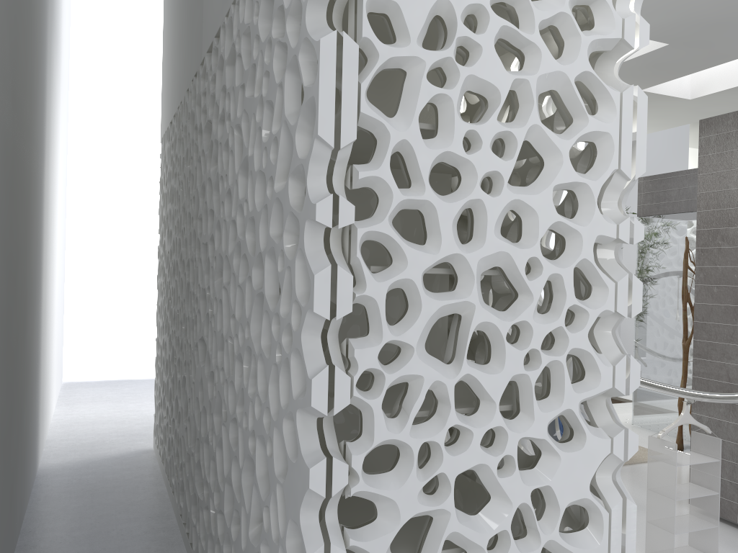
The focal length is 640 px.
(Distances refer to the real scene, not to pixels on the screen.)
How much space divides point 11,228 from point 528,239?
9.54 ft

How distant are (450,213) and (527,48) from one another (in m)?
0.65

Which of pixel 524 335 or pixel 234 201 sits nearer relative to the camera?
pixel 524 335

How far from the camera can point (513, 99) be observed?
2.19 meters

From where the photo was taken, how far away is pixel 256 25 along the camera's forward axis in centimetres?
259

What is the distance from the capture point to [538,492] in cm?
228

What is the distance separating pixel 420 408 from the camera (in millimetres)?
2187

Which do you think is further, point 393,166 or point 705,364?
point 705,364

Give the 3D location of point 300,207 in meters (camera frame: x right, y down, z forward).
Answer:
(-0.22, -0.22, 2.06)

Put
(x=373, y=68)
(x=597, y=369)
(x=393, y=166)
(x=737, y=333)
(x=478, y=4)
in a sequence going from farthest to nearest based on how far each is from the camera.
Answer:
1. (x=737, y=333)
2. (x=393, y=166)
3. (x=597, y=369)
4. (x=478, y=4)
5. (x=373, y=68)

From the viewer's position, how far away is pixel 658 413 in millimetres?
7006

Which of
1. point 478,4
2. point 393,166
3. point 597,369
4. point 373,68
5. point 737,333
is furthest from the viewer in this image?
point 737,333

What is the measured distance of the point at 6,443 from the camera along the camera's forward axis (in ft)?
11.7

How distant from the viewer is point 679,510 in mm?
4668

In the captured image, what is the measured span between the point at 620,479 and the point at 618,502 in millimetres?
112

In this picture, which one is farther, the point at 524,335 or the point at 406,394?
the point at 524,335

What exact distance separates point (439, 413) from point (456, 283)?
0.44 metres

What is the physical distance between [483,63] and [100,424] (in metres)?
6.81

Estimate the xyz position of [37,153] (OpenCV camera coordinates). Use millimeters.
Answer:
(-2577, -954, 4962)

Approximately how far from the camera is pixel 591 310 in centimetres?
224

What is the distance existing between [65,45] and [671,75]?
24.9ft

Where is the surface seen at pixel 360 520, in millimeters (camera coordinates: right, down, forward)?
(-31, 930, 2428)

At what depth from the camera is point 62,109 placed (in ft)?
27.1
